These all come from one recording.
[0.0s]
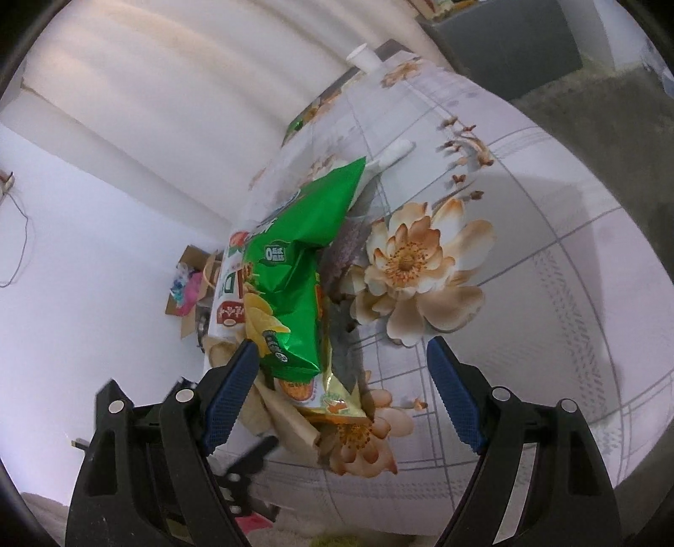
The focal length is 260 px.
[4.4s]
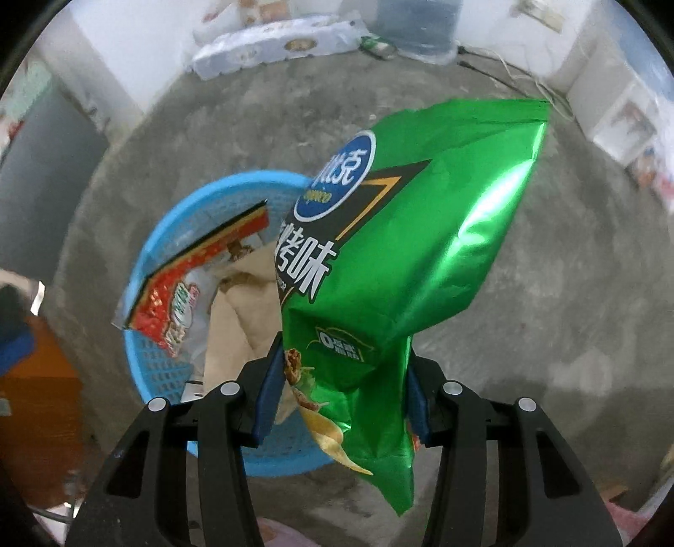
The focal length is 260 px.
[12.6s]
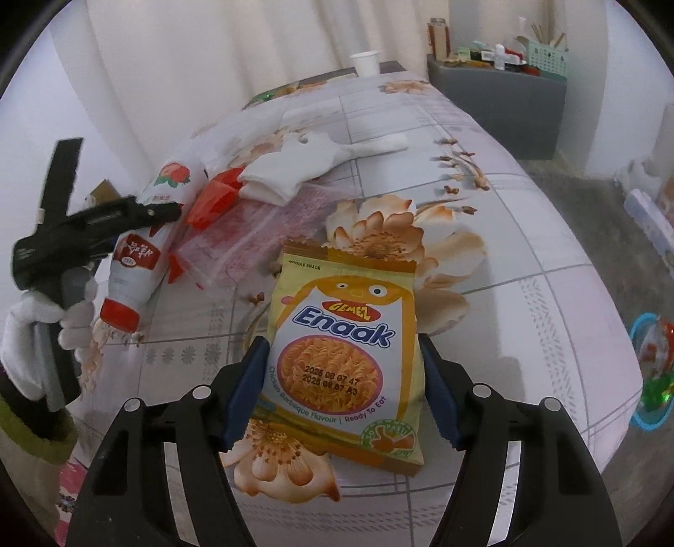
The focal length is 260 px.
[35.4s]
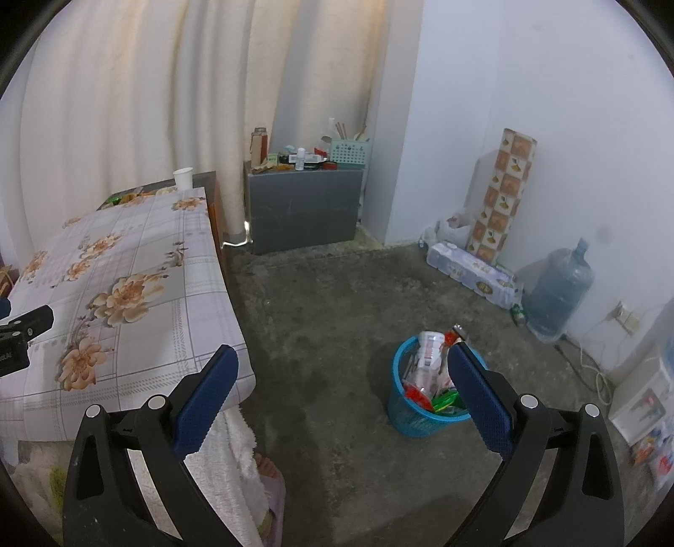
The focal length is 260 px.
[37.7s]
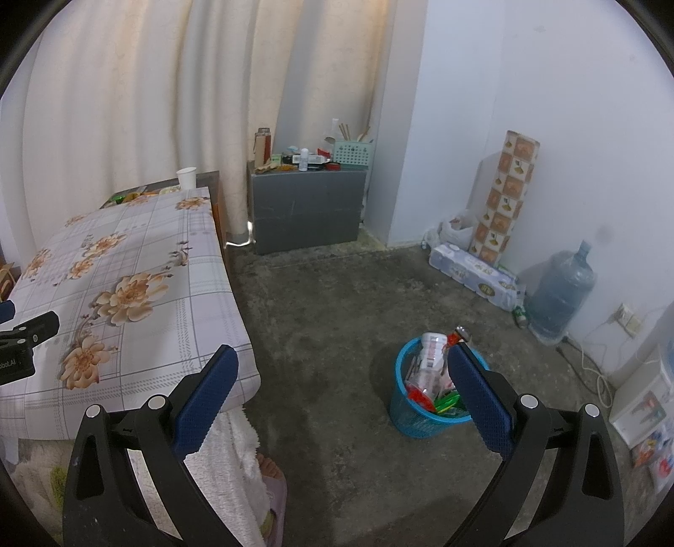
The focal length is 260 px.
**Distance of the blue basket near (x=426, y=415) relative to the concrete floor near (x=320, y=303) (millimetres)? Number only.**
622

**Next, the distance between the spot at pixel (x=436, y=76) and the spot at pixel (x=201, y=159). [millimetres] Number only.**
1148

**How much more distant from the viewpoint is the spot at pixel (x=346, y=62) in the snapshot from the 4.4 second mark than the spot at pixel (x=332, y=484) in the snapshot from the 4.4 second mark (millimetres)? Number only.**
184

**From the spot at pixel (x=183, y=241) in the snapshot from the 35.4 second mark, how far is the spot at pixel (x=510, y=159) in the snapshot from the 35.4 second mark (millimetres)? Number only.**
1258

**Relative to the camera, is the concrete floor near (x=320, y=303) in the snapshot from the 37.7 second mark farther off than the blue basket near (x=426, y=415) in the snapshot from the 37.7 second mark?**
yes

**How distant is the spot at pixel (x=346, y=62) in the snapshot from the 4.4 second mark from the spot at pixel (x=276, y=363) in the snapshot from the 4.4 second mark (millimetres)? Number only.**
833

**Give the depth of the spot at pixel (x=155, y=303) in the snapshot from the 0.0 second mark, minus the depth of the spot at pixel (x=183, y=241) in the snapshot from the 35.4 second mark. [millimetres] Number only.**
661

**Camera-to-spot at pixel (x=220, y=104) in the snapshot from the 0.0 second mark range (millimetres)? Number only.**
796

